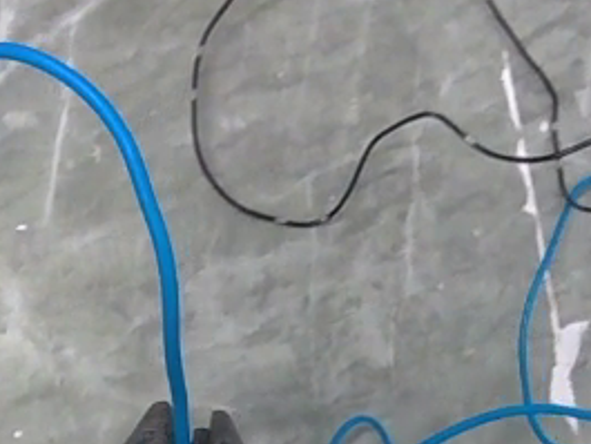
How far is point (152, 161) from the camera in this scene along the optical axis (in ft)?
0.901

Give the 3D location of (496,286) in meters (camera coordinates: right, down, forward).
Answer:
(0.059, 0.020, 0.287)

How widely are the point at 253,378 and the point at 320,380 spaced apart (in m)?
0.019

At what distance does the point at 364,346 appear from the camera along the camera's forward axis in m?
0.277

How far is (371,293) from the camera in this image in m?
0.280

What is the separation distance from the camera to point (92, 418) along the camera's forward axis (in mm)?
259

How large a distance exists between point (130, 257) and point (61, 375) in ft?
0.125

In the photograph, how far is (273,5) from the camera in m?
0.289

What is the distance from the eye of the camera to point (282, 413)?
269 millimetres

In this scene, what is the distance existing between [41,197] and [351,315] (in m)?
0.094

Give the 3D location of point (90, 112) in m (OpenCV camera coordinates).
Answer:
(-0.058, -0.030, 0.273)

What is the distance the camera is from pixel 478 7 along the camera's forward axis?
0.301 m

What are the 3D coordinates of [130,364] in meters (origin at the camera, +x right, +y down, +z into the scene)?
(-0.046, 0.040, 0.263)

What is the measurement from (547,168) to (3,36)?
0.537 feet

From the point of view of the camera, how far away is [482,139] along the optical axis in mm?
294

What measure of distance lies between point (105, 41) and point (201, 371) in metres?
0.098

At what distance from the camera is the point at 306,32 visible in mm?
290

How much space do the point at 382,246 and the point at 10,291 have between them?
107 mm
